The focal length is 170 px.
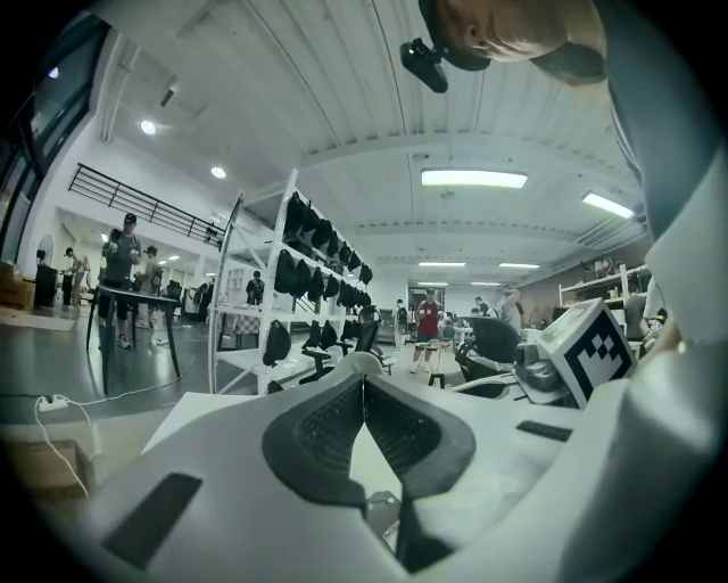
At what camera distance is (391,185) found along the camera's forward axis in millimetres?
2290

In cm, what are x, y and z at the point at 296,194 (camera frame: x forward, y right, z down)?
(103.5, -44.5, -65.5)

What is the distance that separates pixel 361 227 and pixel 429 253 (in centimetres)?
213.4

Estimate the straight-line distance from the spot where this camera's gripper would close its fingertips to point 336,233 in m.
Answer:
1.647

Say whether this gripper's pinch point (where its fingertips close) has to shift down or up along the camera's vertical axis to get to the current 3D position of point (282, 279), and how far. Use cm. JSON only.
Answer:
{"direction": "up", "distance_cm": 11.7}

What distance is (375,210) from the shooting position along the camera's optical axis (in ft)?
9.862

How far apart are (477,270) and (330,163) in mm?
4697

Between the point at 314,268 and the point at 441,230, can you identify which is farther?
the point at 441,230

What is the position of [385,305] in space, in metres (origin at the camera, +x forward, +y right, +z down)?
(5.010, 0.673, 0.441)

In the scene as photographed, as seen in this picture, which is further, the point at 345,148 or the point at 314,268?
the point at 345,148

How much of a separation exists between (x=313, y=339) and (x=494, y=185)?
96.66 inches

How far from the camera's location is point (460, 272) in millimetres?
4570

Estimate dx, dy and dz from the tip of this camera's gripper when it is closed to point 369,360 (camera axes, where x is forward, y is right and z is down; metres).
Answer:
(1.091, 0.043, 0.454)

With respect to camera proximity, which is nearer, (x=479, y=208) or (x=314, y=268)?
(x=314, y=268)

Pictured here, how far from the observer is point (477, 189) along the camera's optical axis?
2.065 m

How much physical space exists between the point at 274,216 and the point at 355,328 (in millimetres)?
1513

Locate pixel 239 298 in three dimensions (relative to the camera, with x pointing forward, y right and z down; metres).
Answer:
(5.017, -4.072, 0.271)

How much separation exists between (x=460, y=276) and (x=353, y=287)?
3853 millimetres

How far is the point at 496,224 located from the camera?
2839 millimetres

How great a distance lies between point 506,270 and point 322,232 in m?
5.448

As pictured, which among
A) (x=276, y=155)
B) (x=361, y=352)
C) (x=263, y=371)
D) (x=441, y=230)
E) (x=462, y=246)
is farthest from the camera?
(x=462, y=246)

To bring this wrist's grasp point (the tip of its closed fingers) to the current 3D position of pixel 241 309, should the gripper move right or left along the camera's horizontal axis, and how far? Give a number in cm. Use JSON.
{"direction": "left", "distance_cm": 80.8}

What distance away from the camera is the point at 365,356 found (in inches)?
47.80

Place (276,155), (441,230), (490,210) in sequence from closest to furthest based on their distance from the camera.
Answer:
(276,155) → (490,210) → (441,230)

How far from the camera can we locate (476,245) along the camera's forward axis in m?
3.780

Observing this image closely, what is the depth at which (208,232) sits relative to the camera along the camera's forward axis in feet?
17.877

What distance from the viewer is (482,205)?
7.867 feet
